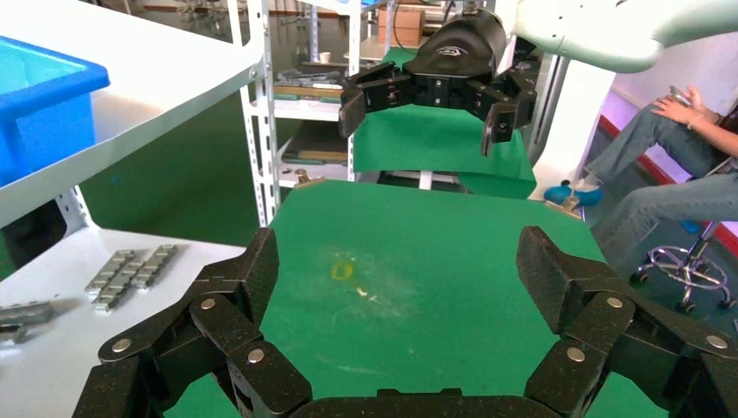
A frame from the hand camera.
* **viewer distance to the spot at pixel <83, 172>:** 30 cm
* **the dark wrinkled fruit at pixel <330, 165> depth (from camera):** not in the image
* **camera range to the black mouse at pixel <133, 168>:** not in view
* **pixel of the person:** <683, 199>
